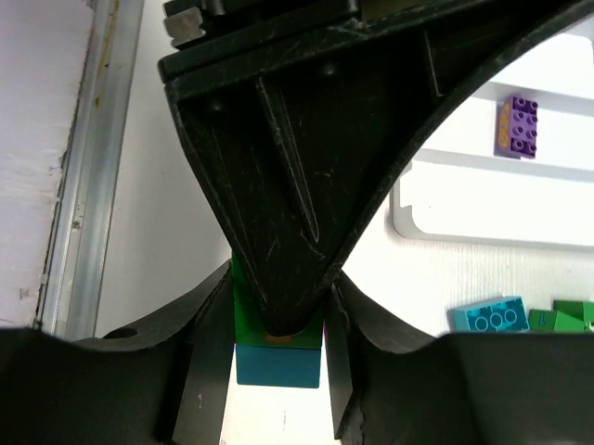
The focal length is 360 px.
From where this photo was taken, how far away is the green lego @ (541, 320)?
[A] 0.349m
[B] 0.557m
A
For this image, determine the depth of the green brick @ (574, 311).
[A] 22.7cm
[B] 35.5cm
B
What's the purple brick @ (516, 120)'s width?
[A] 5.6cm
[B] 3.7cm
B
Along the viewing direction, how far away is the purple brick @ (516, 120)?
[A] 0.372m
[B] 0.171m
A
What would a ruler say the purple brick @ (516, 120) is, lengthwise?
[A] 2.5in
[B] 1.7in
A
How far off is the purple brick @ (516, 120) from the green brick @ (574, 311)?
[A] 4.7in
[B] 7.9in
B
